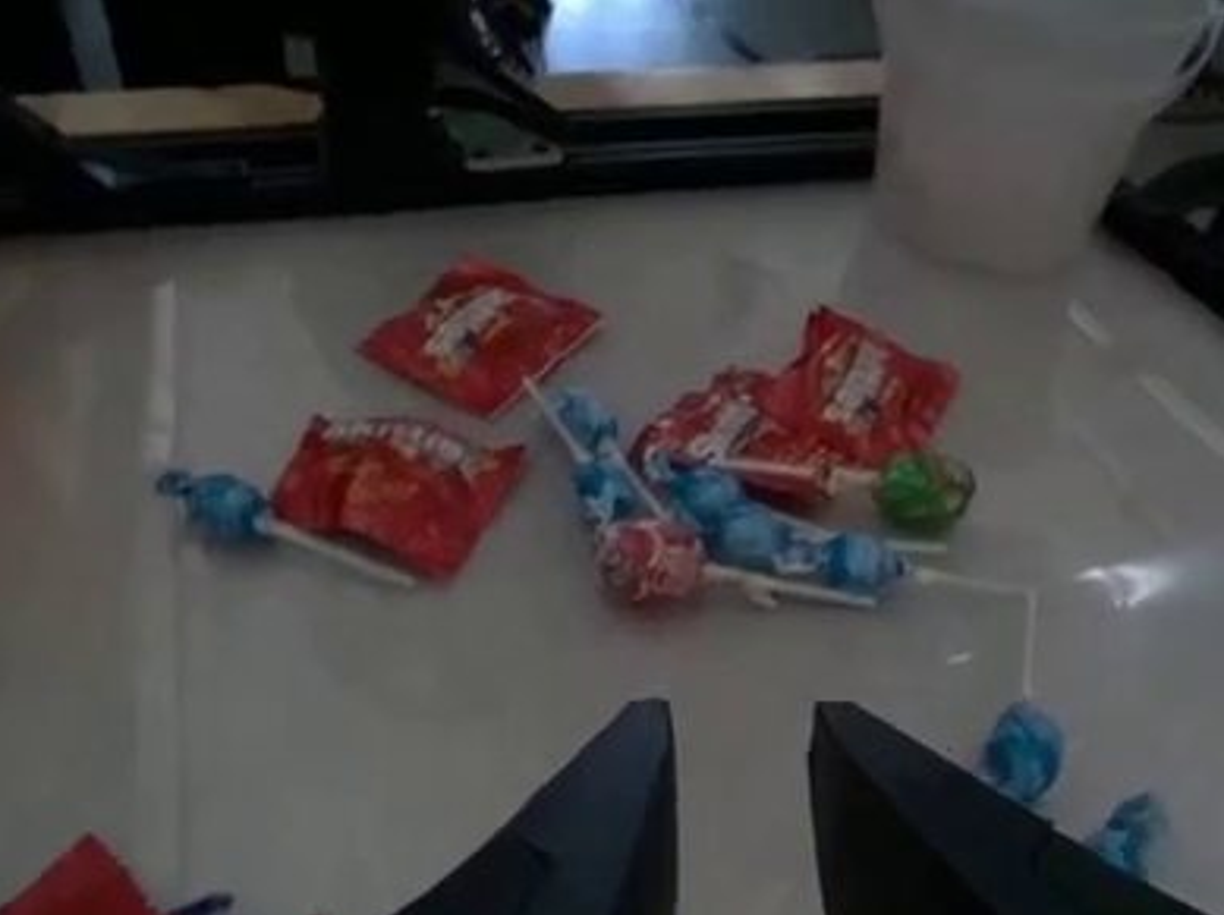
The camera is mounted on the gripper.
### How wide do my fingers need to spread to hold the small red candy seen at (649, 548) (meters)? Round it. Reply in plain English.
I'd put it at 0.03 m.

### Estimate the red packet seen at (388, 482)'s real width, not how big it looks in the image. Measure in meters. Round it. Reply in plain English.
0.07 m

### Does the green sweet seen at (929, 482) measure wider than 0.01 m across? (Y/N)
Y

